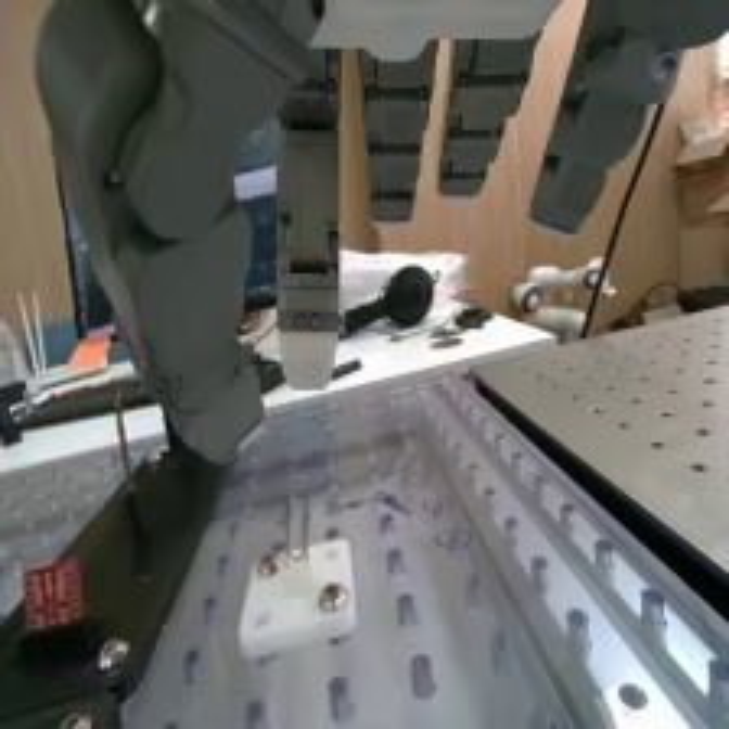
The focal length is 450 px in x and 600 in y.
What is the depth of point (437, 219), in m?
2.514
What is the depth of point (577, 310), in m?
2.566
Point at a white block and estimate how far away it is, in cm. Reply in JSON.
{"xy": [281, 616], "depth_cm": 15.1}
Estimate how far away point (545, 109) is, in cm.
260.4
